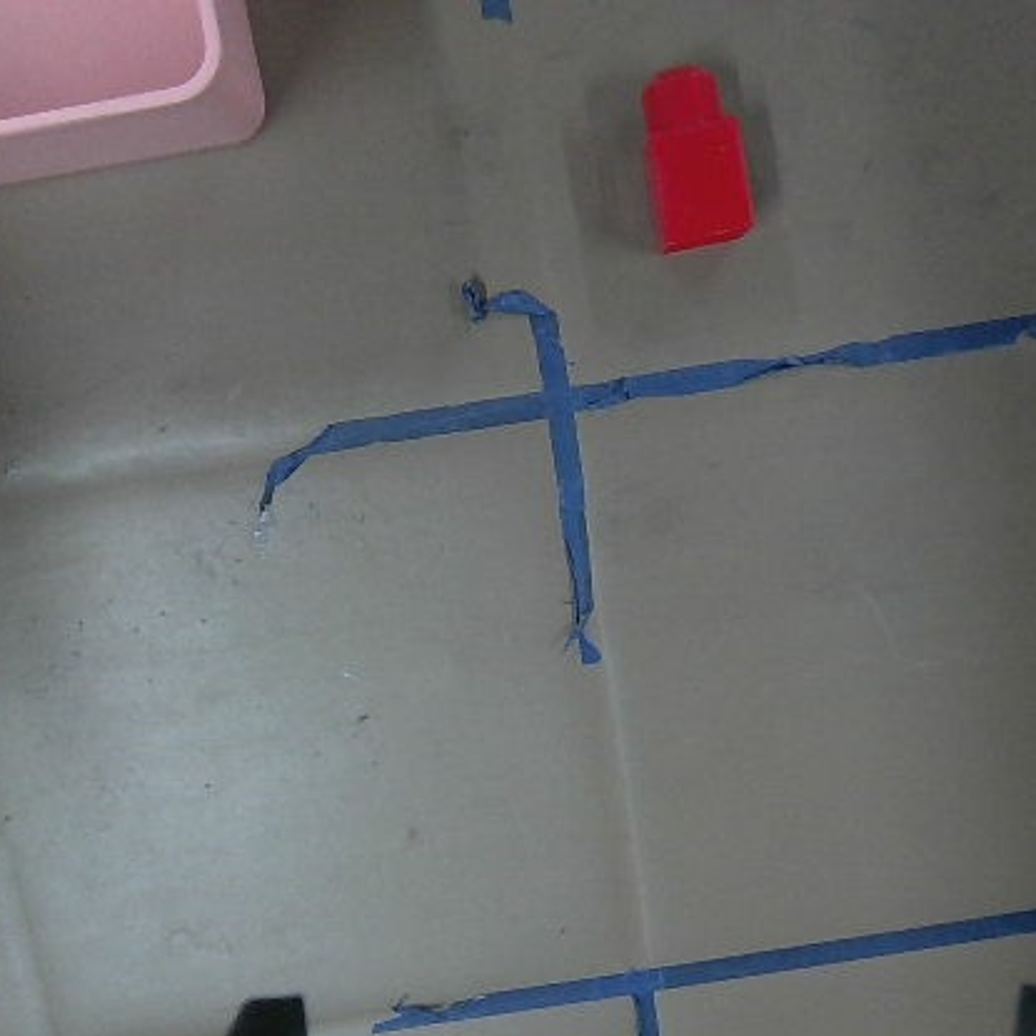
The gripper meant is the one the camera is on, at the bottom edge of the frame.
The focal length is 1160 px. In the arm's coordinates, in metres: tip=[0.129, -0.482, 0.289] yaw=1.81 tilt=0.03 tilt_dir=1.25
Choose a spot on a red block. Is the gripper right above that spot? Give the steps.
Red block: pixel (695, 138)
Going straight down, the gripper lands at: (580, 649)
Error right in the picture ≈ 0.040 m
Error up in the picture ≈ 0.181 m
Picture right, in the arm's axes = (cos(yaw), sin(yaw)) = (cos(1.81), sin(1.81)) = (-0.237, 0.972)
Picture up, in the arm's axes = (-sin(yaw), cos(yaw)) = (-0.972, -0.237)
Move = error right × picture right + error up × picture up = 0.040 × (-0.237, 0.972) + 0.181 × (-0.972, -0.237) = (-0.185, -0.004) m
Target = tip + move = (0.129, -0.482) + (-0.185, -0.004) = (-0.056, -0.486) m
Length of the move = √((-0.185)² + (-0.004)²) = 0.185 m
Lined up (within 0.02 m)? 0.185 ≥ 0.02, so no
